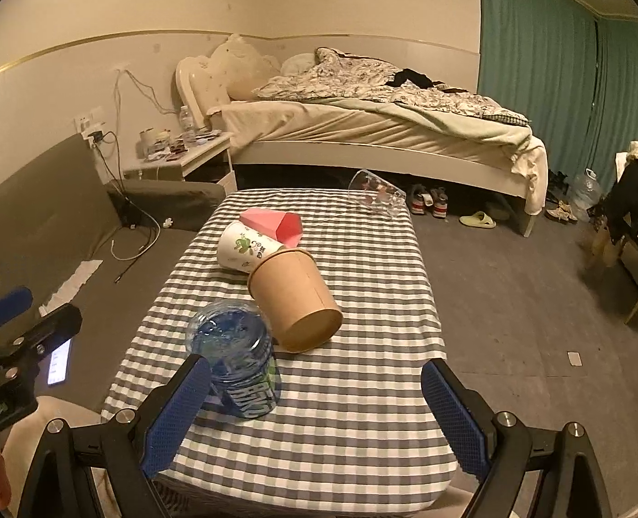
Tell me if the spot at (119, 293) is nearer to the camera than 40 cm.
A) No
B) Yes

A

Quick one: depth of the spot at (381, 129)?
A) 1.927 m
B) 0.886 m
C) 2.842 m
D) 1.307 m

D

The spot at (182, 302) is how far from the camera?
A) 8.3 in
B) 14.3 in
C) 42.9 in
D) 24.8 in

B

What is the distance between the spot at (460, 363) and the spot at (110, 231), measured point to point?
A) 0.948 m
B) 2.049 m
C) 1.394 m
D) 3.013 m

C

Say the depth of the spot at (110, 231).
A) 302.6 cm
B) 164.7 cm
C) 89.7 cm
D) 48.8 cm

C

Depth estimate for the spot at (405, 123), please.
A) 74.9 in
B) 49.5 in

B

